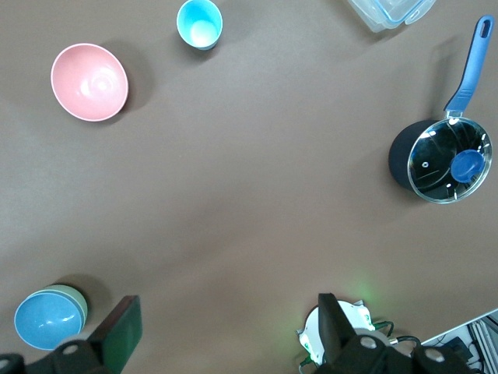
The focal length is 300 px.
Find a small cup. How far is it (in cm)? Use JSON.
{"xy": [199, 21], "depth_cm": 56.9}
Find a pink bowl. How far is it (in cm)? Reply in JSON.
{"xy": [89, 79], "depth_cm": 57.7}
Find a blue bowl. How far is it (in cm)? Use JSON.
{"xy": [47, 317], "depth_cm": 66.6}
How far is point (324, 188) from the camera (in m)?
0.674
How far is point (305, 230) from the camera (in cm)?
69.6
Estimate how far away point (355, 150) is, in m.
0.657
